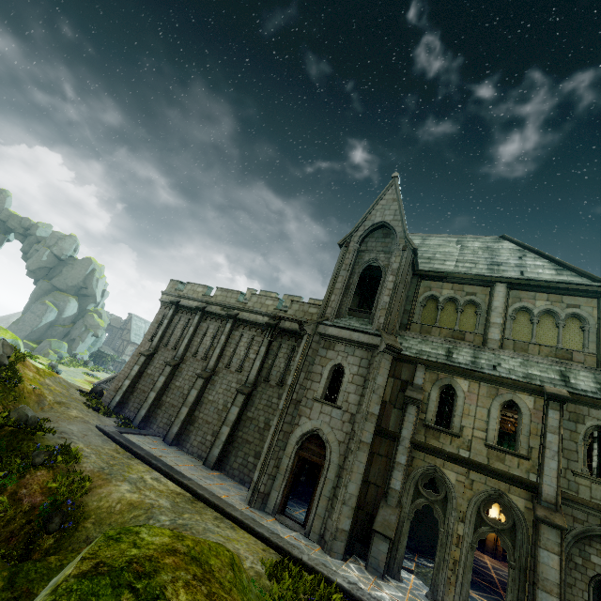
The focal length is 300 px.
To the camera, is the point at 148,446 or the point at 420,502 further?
the point at 148,446

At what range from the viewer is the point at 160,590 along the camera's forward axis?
2104mm

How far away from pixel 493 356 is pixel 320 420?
8.48 metres

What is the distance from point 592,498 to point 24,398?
2437 centimetres

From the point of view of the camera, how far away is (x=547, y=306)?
1448cm

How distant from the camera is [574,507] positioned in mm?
10227

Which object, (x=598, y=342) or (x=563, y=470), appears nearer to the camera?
(x=563, y=470)

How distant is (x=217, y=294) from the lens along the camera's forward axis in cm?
2311

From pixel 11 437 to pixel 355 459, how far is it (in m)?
13.2

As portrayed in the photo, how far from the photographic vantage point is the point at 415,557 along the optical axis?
13609mm

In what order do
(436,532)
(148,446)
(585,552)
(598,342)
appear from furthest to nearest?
(148,446)
(436,532)
(598,342)
(585,552)

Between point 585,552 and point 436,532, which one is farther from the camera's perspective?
point 436,532

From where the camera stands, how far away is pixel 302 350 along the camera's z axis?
15.4m

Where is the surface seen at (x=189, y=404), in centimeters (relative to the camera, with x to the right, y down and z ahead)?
(-700, 653, 1891)

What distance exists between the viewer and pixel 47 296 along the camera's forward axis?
54969 millimetres

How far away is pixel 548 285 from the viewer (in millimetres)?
14547

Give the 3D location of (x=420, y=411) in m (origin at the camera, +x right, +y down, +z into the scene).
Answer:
(5.27, 4.90, 13.23)

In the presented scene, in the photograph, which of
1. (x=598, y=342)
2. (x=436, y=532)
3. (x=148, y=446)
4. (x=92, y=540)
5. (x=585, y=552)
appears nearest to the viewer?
(x=92, y=540)

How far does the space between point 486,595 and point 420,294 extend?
1383 centimetres

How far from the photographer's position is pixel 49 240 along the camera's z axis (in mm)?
56250

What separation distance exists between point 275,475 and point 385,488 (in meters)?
4.78

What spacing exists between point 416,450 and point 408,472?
37.8 inches

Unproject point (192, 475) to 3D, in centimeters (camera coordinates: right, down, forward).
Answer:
(-510, 831, 1425)
